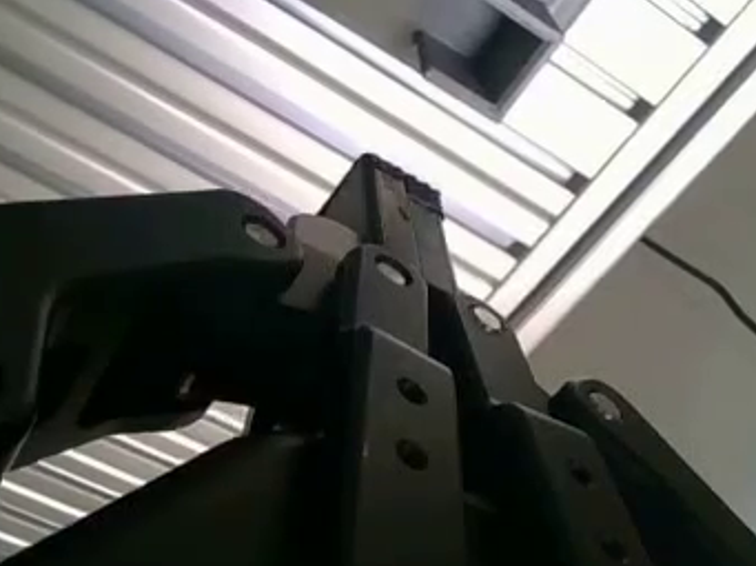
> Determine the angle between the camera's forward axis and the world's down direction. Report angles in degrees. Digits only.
35
